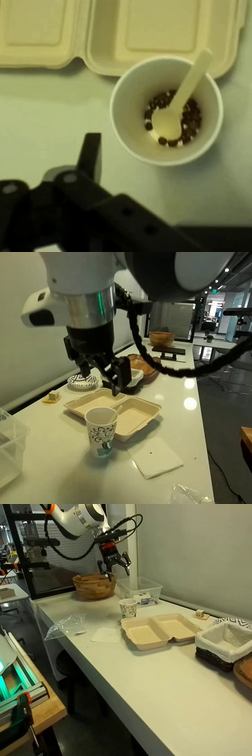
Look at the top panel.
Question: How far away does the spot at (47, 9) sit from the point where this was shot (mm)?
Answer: 408 mm

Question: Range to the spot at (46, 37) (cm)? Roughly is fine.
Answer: 41 cm

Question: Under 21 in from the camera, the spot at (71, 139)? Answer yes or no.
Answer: Yes

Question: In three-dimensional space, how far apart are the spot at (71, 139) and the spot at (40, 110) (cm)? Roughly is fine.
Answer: 5 cm

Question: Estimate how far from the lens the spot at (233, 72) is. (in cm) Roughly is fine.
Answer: 37 cm

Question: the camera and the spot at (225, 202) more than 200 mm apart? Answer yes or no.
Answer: Yes

